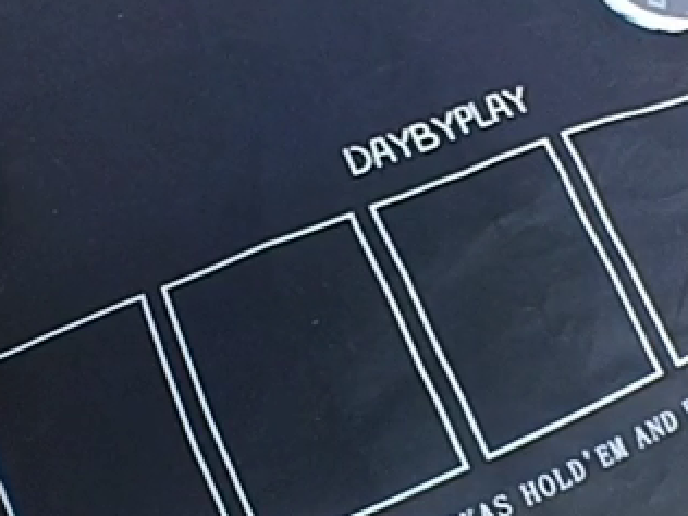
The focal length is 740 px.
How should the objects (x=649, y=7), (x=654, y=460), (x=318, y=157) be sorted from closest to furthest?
1. (x=654, y=460)
2. (x=318, y=157)
3. (x=649, y=7)

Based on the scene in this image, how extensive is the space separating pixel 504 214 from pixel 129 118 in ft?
0.467

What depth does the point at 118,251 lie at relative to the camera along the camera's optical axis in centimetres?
25.2

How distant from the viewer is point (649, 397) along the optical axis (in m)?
0.236

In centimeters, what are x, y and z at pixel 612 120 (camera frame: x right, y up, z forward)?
(10.3, 5.4, 27.0)

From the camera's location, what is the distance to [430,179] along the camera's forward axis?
261mm

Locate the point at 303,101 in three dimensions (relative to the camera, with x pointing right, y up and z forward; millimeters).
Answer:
(-15, 58, 271)

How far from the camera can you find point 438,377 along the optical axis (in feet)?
0.781

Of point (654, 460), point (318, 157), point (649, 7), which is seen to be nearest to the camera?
point (654, 460)

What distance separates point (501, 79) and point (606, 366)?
0.379ft

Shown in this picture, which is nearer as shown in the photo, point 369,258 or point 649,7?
point 369,258

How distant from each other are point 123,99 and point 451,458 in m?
0.177

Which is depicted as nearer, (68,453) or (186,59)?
(68,453)

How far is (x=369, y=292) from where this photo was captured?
0.812ft

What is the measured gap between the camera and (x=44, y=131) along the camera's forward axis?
26.8 centimetres

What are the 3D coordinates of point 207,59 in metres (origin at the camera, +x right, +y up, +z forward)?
(-0.053, 0.076, 0.277)

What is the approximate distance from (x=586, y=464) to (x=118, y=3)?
252 millimetres

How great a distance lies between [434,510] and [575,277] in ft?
0.308

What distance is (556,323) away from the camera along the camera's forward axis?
244 millimetres

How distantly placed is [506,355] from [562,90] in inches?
4.26

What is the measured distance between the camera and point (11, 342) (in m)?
0.241

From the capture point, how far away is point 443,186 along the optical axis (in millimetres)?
260
